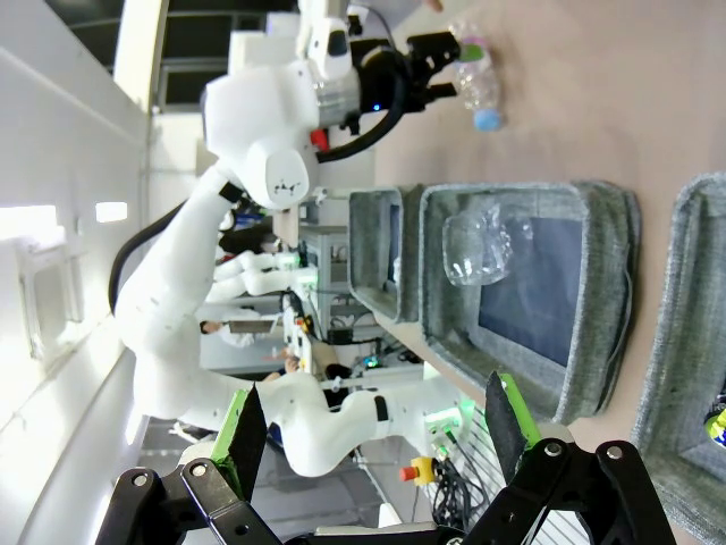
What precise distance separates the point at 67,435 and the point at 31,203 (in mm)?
1689

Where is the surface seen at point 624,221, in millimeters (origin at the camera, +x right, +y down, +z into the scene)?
(225, -51, 301)

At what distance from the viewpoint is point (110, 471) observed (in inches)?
121.93

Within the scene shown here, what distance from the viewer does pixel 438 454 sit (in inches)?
35.02

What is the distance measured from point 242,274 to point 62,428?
188.5 cm

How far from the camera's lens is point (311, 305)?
92.71 inches

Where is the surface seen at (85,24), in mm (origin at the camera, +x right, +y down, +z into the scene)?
(-3973, -3724, 4175)

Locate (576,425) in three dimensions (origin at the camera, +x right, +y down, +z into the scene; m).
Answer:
(0.233, 0.154, 0.387)

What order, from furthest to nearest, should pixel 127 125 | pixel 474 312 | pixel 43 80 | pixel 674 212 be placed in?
pixel 127 125, pixel 43 80, pixel 474 312, pixel 674 212

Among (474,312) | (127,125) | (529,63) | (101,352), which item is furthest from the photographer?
(127,125)

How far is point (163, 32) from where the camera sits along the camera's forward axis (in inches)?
194.53

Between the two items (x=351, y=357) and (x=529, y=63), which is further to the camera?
(x=351, y=357)

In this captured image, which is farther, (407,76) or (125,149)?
(125,149)

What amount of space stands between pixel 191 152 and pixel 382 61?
580.5 centimetres

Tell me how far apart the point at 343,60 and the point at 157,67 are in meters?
6.14

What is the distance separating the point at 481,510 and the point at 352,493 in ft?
12.17

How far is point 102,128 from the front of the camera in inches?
132.03

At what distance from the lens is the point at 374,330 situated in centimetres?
261.2

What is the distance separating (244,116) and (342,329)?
2.16 meters

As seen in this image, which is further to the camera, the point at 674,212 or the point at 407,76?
the point at 407,76

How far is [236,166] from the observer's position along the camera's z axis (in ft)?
1.43

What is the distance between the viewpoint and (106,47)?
4392 millimetres

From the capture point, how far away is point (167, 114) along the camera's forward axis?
524.3 cm
